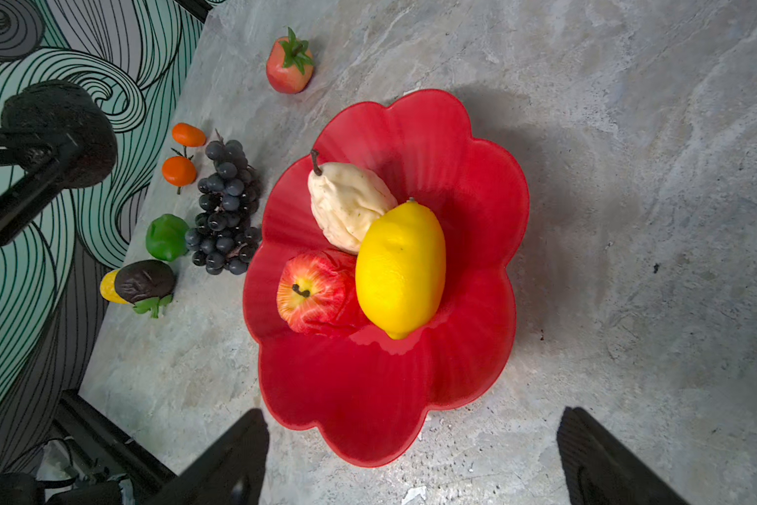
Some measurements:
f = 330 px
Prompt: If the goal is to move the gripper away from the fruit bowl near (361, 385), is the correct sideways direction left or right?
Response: right

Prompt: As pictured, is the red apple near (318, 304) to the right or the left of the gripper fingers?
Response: left

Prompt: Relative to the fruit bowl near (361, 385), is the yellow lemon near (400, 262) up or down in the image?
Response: up

